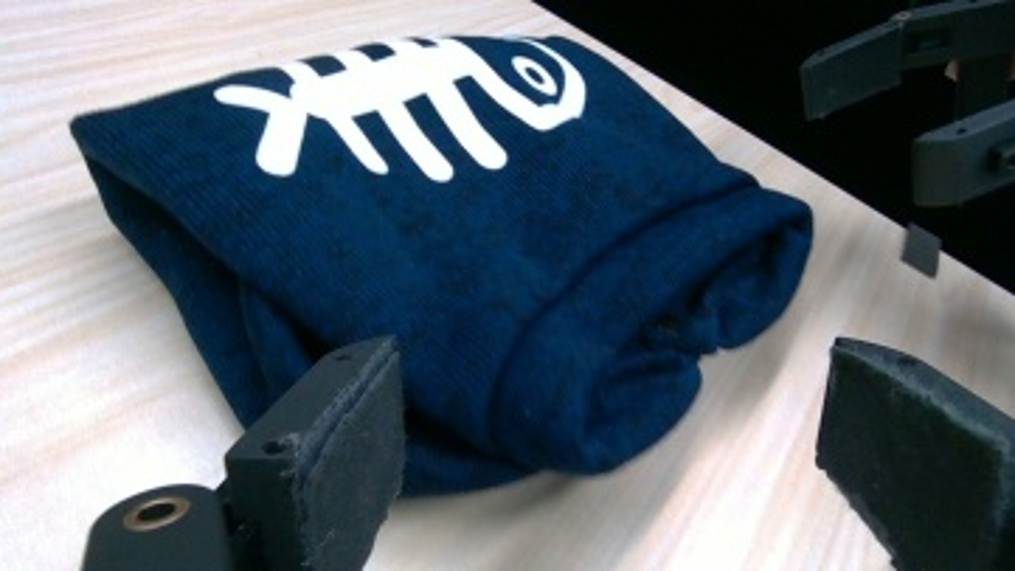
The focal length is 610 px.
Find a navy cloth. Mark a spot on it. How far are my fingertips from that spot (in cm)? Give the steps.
Where the fingertips would meet: pixel (611, 378), depth ≈ 11.4 cm
Navy cloth: pixel (445, 192), depth ≈ 18.6 cm
Ahead = object depth − fingertip depth = 18.6 − 11.4 = 7.2 cm
Right of the fingertips ≈ -4.4 cm
Down from the fingertips ≈ -5.2 cm
Straight-line distance = √(ahead² + right² + down²) = √(7.2² + (-4.4)² + (-5.2)²) = 9.9 cm
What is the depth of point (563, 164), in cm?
20.4
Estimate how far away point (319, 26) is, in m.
0.30
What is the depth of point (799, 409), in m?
0.23
